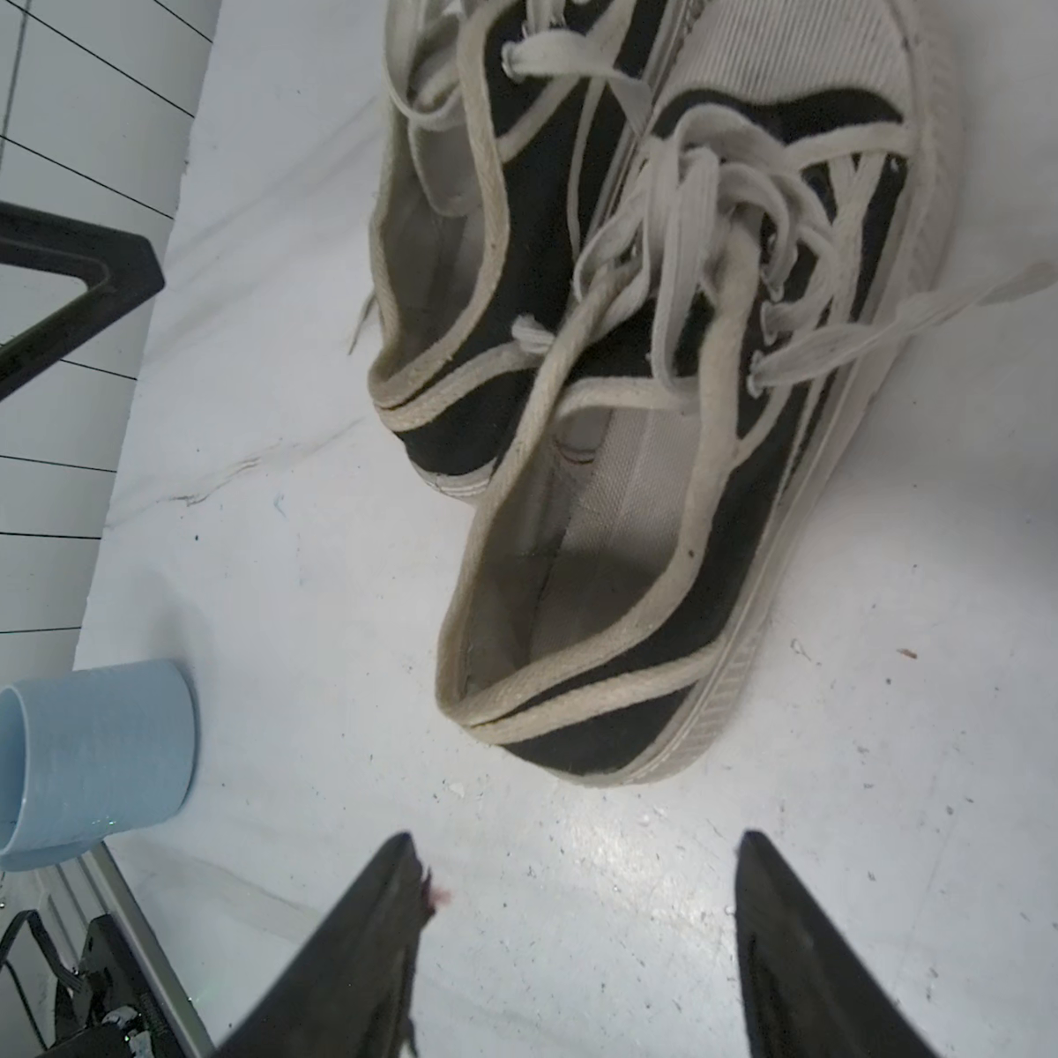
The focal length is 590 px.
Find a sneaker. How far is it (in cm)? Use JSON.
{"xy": [761, 258], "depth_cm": 14.7}
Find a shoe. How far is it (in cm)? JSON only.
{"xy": [520, 85], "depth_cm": 17.5}
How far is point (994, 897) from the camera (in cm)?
15.9
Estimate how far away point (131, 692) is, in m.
0.378
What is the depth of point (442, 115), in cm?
18.5
